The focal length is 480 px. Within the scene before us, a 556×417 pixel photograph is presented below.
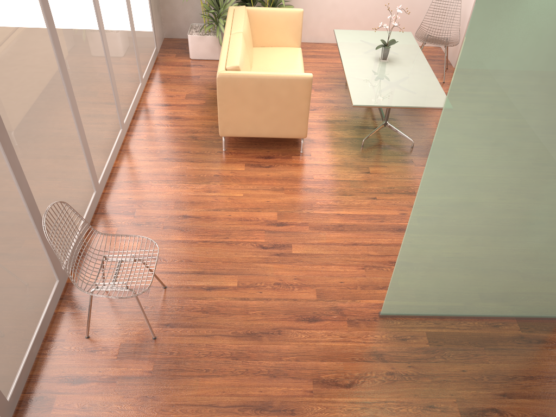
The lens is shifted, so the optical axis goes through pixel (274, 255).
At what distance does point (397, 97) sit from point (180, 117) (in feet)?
7.57

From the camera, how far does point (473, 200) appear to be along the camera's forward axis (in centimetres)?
266

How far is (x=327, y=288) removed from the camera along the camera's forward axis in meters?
3.56

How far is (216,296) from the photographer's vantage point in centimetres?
347

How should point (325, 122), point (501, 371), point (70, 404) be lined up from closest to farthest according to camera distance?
point (70, 404), point (501, 371), point (325, 122)

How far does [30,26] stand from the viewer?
114 inches

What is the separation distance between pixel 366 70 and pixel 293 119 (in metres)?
1.06

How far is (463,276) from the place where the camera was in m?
3.10

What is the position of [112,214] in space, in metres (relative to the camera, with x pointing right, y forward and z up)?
(-1.38, 4.07, 0.35)

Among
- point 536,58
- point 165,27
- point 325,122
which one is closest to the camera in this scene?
point 536,58

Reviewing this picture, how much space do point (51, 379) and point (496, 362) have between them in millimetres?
2846

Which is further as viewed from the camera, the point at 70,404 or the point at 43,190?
the point at 43,190

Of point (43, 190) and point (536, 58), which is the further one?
point (43, 190)

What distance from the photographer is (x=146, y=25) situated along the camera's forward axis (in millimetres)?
5756

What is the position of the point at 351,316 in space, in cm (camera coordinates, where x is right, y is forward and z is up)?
(54, 338, -44)

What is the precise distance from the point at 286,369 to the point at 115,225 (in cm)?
193

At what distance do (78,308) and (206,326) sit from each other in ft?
3.01

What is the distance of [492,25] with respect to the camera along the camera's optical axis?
2000 millimetres

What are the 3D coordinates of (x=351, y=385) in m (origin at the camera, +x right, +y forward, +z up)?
(0.48, 3.00, -0.81)

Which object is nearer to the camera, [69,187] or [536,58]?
[536,58]

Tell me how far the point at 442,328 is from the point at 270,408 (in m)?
1.35

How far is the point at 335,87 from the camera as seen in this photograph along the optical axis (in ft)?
19.3

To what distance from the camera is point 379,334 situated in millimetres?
3281
